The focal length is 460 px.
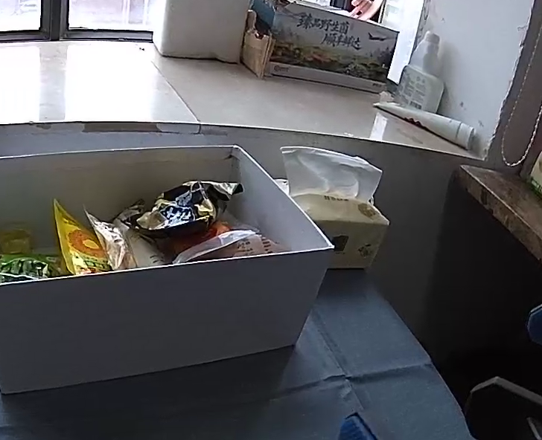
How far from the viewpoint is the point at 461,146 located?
2.679ft

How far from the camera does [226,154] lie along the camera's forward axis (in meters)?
0.534

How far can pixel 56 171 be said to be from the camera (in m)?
0.438

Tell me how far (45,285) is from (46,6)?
2.778 ft

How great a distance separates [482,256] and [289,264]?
2.466 feet

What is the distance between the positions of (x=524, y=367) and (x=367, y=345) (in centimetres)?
107.2

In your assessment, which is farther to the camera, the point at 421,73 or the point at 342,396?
the point at 421,73

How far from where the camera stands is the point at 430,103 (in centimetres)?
87.8

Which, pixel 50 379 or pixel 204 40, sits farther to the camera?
pixel 204 40

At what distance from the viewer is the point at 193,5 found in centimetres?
81.4

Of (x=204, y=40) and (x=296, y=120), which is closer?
(x=296, y=120)

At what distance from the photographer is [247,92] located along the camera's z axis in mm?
734

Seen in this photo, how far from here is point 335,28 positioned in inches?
34.66

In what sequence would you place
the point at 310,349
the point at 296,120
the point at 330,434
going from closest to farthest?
the point at 330,434 → the point at 310,349 → the point at 296,120

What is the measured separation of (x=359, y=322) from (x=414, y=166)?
331 mm

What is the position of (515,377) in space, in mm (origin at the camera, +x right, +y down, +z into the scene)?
(801, 446, 1238)

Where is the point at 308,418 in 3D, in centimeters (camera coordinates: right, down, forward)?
(4.0, 17.2, 37.9)

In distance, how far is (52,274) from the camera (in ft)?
1.293

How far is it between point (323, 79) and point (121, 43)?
1.428ft

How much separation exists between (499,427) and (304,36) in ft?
2.830

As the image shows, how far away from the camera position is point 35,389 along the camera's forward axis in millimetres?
320

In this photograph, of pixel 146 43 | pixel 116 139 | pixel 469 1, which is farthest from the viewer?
pixel 146 43

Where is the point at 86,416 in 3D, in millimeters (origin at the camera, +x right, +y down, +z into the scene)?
(-142, 156, 317)
